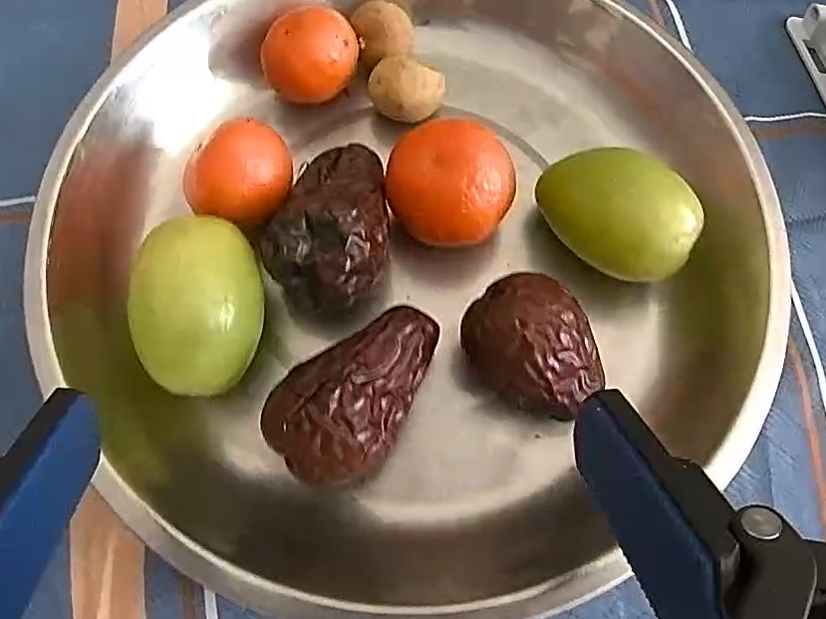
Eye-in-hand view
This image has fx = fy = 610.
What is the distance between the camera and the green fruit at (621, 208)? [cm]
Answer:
Roughly 16.0 centimeters.
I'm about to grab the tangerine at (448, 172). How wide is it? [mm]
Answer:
Approximately 38 millimeters.
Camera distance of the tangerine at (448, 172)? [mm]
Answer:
Roughly 169 millimeters from the viewpoint.
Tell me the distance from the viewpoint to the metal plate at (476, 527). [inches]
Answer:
5.7 inches or so.
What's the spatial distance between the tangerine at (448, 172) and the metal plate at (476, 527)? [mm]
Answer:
~98 millimeters
